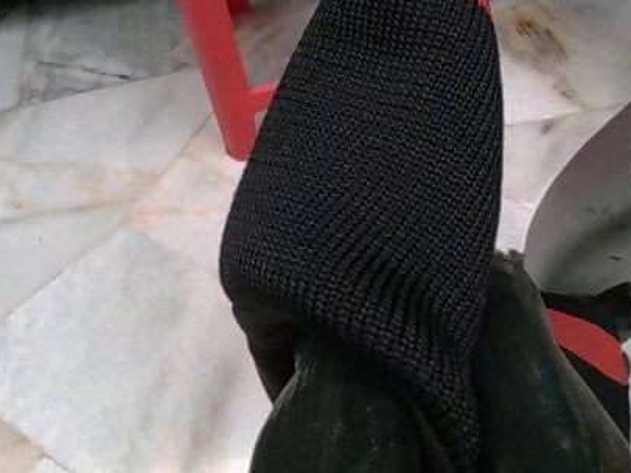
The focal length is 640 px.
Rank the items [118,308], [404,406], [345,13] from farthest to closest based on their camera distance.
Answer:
[118,308]
[345,13]
[404,406]

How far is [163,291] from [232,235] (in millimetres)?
852

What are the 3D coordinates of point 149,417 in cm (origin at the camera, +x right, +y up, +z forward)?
(-20.9, -23.1, 81.8)

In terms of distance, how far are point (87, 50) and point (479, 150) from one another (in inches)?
48.10

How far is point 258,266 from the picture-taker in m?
0.070

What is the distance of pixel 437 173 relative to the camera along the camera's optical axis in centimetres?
7.1

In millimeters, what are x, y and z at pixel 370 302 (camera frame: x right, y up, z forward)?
(6, -7, 62)

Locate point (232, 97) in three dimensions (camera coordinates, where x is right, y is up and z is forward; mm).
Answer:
(-117, 198, 918)

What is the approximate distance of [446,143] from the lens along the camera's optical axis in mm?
72

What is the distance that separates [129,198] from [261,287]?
0.961 m

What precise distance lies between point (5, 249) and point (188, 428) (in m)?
0.422

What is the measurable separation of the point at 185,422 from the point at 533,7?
850mm

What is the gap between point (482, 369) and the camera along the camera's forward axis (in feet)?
0.218

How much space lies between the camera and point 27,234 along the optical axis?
994 mm

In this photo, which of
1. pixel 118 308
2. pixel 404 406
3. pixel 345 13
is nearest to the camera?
pixel 404 406

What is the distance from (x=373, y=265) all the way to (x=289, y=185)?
0.049 ft

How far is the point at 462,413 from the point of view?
5.9cm

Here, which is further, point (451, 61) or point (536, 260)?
point (536, 260)

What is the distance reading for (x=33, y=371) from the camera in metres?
0.884

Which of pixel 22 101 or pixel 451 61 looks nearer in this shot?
pixel 451 61

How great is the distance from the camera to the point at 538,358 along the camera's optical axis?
0.066m

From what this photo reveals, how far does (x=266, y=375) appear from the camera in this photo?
3.38 inches
